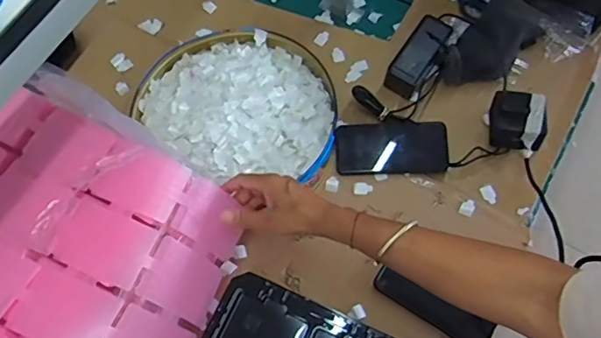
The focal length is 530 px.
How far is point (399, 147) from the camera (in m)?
0.805
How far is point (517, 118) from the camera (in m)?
0.776
